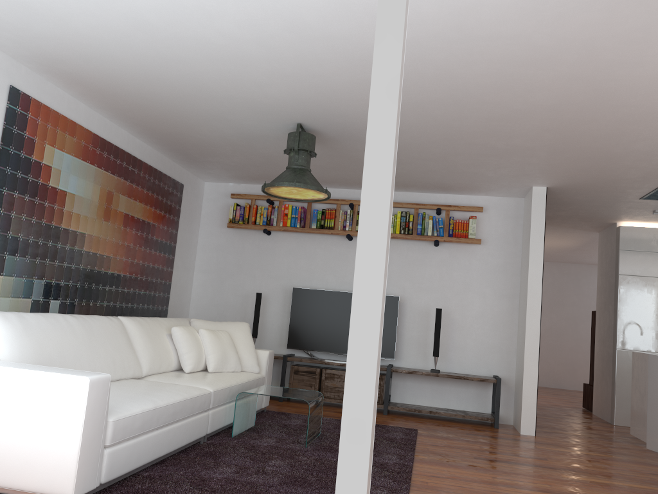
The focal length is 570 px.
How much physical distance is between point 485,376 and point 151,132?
4.27 metres

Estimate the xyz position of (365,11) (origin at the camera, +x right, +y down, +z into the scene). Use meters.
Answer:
(0.18, -1.19, 2.88)

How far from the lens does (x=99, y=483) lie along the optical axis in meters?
2.72

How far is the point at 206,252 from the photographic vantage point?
7.05 meters

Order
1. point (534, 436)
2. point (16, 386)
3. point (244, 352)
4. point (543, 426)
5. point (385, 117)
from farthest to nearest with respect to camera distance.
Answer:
point (543, 426) > point (534, 436) > point (244, 352) > point (16, 386) > point (385, 117)

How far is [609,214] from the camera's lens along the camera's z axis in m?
6.89

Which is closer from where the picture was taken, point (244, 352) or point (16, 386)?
point (16, 386)

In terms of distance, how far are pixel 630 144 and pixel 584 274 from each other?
7.73 meters

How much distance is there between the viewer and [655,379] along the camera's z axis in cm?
547

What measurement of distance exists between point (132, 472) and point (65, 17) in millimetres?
2547

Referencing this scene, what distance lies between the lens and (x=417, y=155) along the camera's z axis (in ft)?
17.1

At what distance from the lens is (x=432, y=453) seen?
439 centimetres

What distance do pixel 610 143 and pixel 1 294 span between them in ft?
15.1

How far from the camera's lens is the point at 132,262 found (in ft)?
18.2

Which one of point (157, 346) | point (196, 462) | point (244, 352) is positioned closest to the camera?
point (196, 462)

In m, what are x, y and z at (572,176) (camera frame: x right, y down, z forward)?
(2.32, -0.67, 5.44)

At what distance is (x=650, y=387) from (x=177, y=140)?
16.9 ft

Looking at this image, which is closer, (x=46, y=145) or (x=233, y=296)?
(x=46, y=145)

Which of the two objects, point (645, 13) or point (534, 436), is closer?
point (645, 13)

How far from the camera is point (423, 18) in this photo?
9.51 ft

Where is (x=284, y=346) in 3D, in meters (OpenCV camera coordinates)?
(-0.53, 1.17, 6.71)

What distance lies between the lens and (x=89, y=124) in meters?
4.77

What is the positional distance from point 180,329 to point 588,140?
3.57 metres
